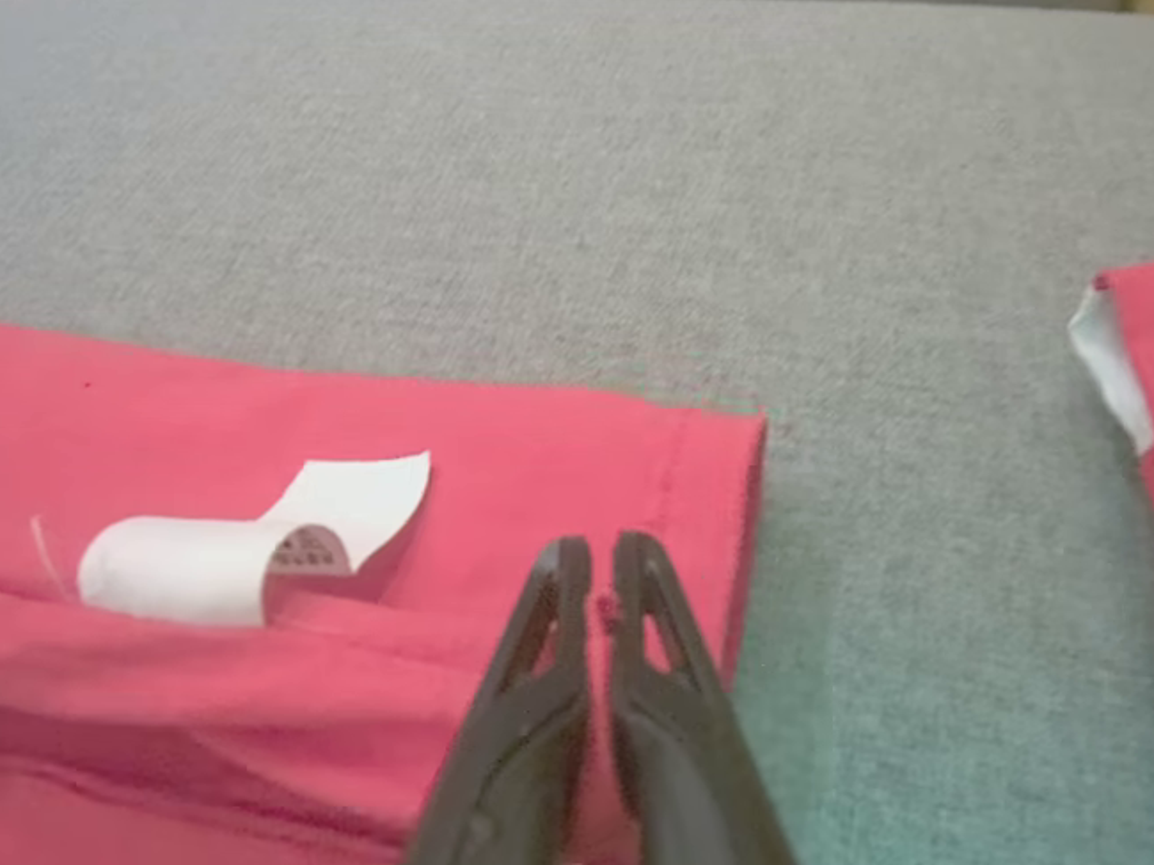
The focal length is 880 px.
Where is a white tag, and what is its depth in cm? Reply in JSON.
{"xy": [181, 571], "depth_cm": 13.2}
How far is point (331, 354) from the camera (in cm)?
19.3
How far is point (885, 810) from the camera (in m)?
0.13
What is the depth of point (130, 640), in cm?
13.1
